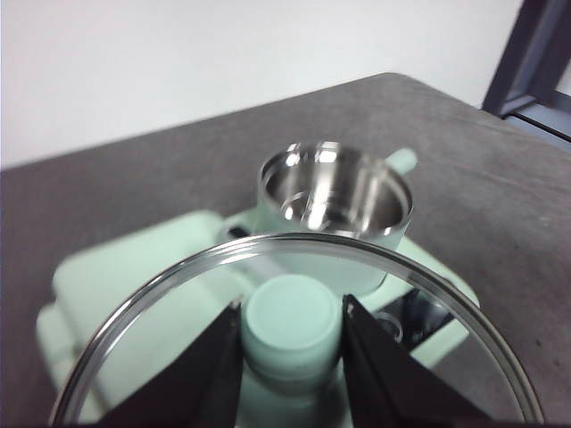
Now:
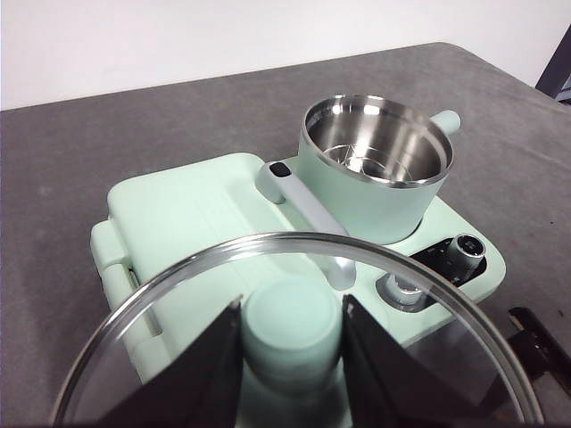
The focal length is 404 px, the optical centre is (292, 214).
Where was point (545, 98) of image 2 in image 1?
[494, 119]
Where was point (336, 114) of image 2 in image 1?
[291, 166]
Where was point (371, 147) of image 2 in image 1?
[333, 190]
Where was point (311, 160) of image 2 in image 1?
[271, 215]
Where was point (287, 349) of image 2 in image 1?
moved
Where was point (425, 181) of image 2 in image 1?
[389, 229]
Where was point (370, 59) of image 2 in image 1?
[322, 95]
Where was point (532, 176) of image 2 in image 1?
[491, 200]
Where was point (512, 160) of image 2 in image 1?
[470, 186]
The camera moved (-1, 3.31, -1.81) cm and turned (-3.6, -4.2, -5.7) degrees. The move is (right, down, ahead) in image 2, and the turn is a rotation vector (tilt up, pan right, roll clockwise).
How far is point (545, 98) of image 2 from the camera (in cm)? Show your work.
Same point in image 1: (494, 119)
Lens distortion: small
Corrected for the turn = (494, 119) rotated by (3.6, 4.2, 5.7) degrees = (546, 111)
Shift in y = 111 - 98 = 13 px
Pixels from centre = 111 - 214 = -103 px
Depth = (focal length * move down - pixels from centre * move ahead) / shift = (404 * 3.31 - (-103) * (-1.81)) / 13 = (1337.24 - 186.43) / 13 = 1150.81 / 13 = 88.5 cm
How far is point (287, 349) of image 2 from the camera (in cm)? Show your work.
Same point in image 1: it moved, so can't triangulate
Depth by eye: about 10.4 cm
